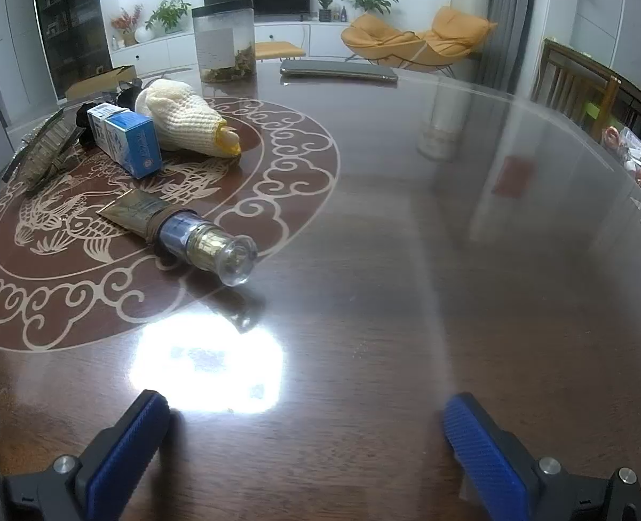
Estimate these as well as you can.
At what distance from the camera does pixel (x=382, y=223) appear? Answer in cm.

about 18.5 cm

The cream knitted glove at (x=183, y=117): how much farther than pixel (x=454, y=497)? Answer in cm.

about 11.7 cm

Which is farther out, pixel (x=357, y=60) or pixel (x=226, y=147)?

pixel (x=357, y=60)

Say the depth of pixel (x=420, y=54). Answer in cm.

about 149.2 cm

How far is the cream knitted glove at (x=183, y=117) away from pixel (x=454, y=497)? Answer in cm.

about 26.4 cm

